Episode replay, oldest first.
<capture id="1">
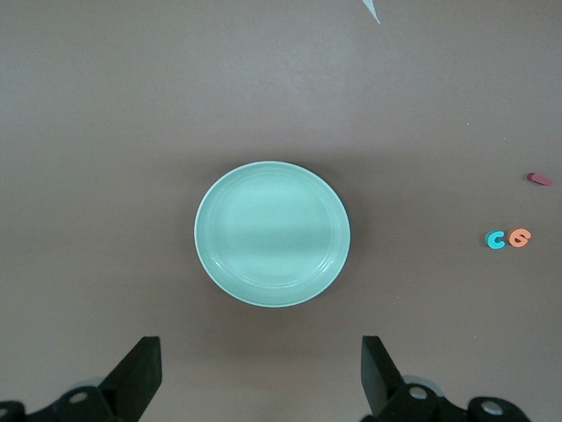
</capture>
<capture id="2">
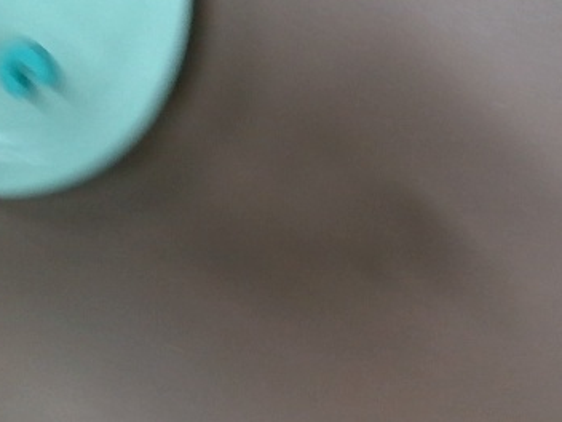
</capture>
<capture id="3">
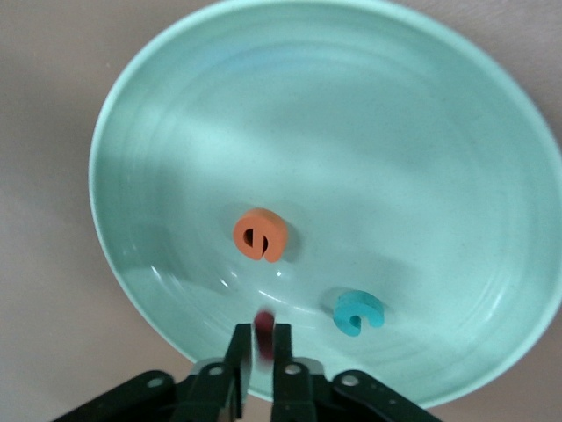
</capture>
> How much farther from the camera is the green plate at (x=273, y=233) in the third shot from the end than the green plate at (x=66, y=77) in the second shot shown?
16.9 centimeters.
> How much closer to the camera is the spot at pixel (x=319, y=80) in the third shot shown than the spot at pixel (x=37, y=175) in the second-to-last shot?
15.9 centimeters.
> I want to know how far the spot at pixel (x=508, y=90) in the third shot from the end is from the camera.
About 39.5 centimeters.
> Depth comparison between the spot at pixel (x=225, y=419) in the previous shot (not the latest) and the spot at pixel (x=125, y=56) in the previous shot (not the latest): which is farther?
The spot at pixel (x=225, y=419) in the previous shot (not the latest).
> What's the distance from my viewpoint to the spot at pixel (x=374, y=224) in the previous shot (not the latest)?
About 28.4 centimeters.
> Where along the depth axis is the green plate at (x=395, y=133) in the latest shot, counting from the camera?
About 12.9 centimeters.
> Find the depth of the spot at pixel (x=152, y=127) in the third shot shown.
About 14.6 centimeters.
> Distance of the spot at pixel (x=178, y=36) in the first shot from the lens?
About 39.2 centimeters.
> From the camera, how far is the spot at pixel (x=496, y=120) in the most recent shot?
About 11.0 centimeters.
